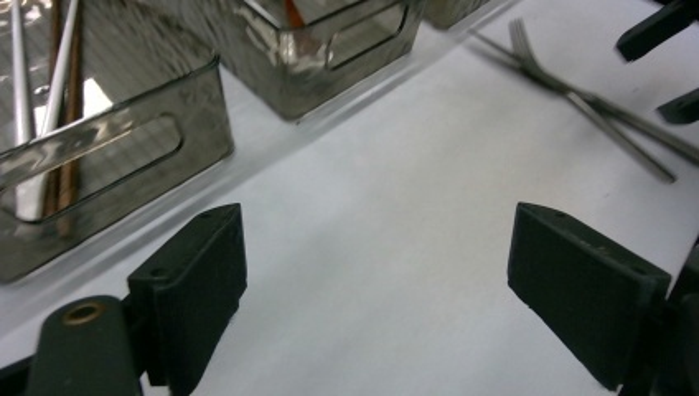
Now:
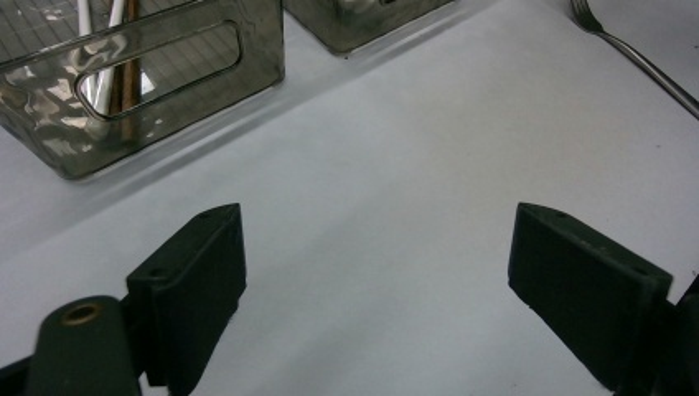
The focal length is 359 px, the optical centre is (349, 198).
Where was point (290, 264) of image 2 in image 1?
[242, 358]
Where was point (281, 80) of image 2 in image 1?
[230, 152]
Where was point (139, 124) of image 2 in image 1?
[77, 218]
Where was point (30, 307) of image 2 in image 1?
out of view
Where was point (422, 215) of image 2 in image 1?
[378, 290]
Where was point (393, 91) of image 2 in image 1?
[345, 156]
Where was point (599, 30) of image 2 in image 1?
[545, 77]
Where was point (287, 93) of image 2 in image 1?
[238, 166]
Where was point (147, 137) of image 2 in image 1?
[88, 229]
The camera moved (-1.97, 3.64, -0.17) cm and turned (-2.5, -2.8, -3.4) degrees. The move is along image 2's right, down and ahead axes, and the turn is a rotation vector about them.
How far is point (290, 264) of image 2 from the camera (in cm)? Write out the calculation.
In image 1: (242, 358)
Lens distortion: small
Without the rotation = (242, 358) rotated by (2.5, 2.8, 3.4) degrees = (254, 332)
Shift in y = 332 - 264 = 68 px
Pixels from centre = 332 - 198 = 134 px
Depth = (focal length * move down - pixels from centre * move ahead) / shift = (359 * 3.64 - 134 * (-0.17)) / 68 = (1306.76 - (-22.78)) / 68 = 1329.54 / 68 = 19.6 cm
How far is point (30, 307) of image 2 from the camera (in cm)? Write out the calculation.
In image 1: out of view, so can't triangulate
Estimated depth ~ 16.9 cm
